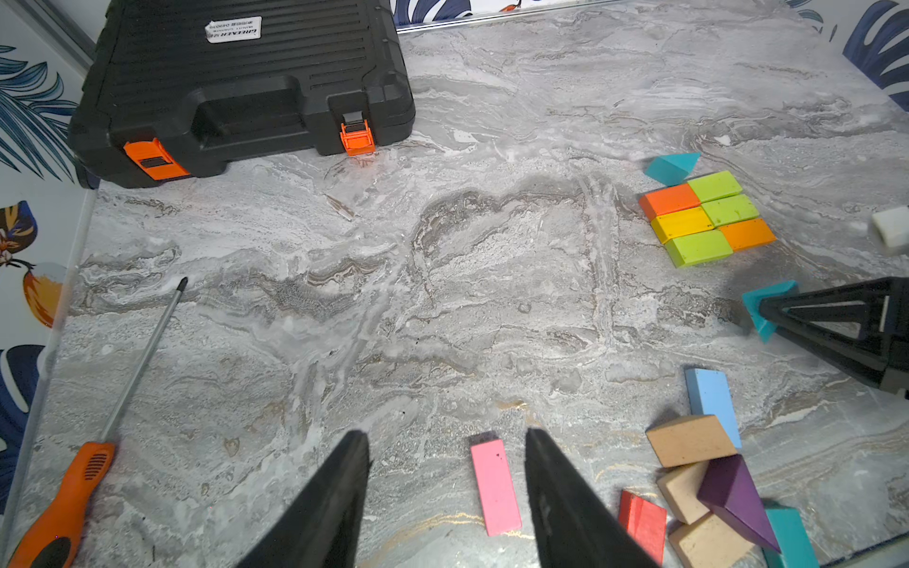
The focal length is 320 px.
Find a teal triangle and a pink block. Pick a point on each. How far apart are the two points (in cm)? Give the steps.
Teal triangle: at (683, 160), depth ≈ 38.8 cm
Pink block: at (490, 462), depth ≈ 27.0 cm
Offset in the image plane ≈ 37.5 cm
Depth offset = 38.8 − 27.0 = 11.8 cm
Straight-line distance = √(offset in the image plane² + depth offset²) = √(37.5² + 11.8²) = 39.3 cm
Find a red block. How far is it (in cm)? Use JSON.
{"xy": [642, 517], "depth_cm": 25.6}
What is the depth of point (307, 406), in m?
0.299
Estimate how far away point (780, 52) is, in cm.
50.6
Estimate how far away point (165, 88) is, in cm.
35.3
